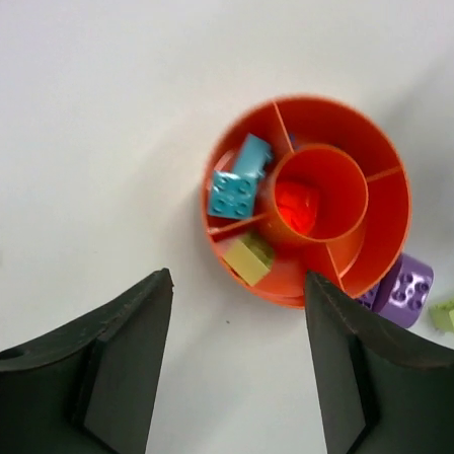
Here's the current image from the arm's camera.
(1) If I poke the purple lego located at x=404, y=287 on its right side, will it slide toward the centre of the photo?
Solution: yes
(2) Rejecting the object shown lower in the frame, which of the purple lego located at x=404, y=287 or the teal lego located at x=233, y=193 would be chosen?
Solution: the teal lego
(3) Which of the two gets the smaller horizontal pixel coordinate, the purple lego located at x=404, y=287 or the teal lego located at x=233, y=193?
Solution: the teal lego
